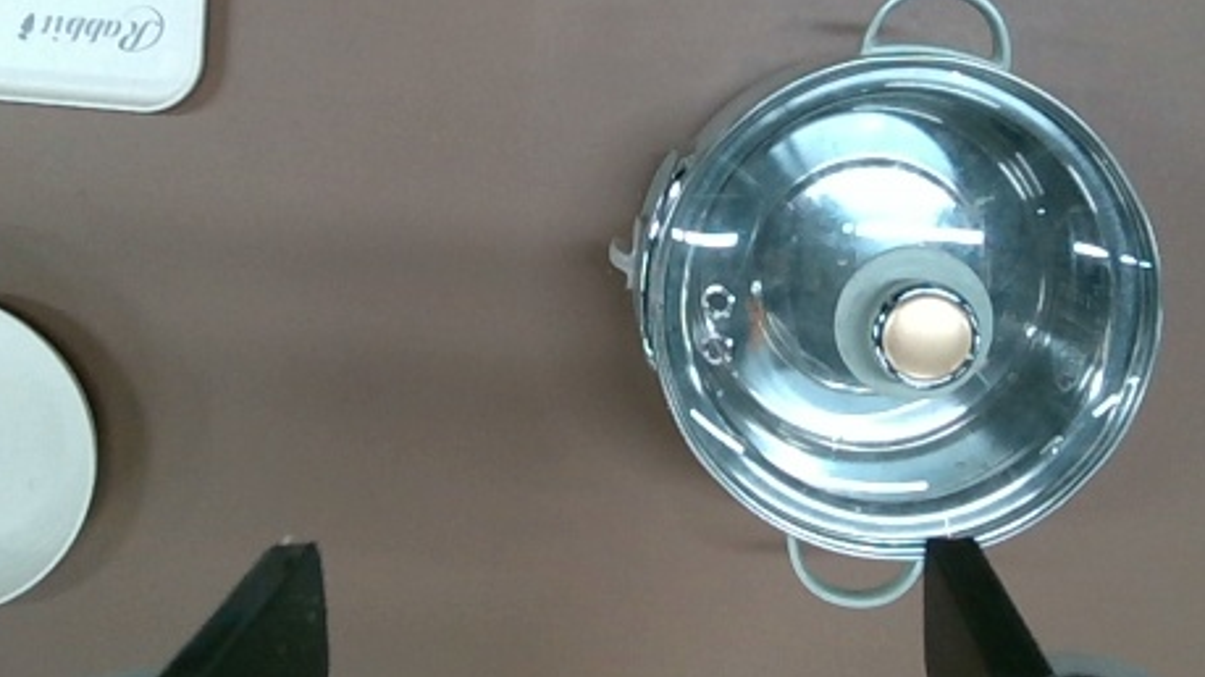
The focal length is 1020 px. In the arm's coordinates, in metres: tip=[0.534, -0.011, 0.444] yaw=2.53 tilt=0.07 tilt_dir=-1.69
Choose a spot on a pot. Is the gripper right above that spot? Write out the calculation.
Pot: pixel (891, 268)
Going straight down, the gripper lands at: (685, 273)
Error right in the image ≈ 0.091 m
Error up in the image ≈ 0.008 m
Image right, in the arm's axes = (cos(yaw), sin(yaw)) = (cos(2.53), sin(2.53)) = (-0.819, 0.574)
Image up, in the arm's axes = (-sin(yaw), cos(yaw)) = (-0.574, -0.819)
Move = error right × image right + error up × image up = 0.091 × (-0.819, 0.574) + 0.008 × (-0.574, -0.819) = (-0.079, 0.046) m
New position = tip + move = (0.534, -0.011) + (-0.079, 0.046) = (0.455, 0.035) m
Distance to move = √((-0.079)² + 0.046²) = 0.091 m
Lined up (within 0.02 m)? 0.091 ≥ 0.02, so no
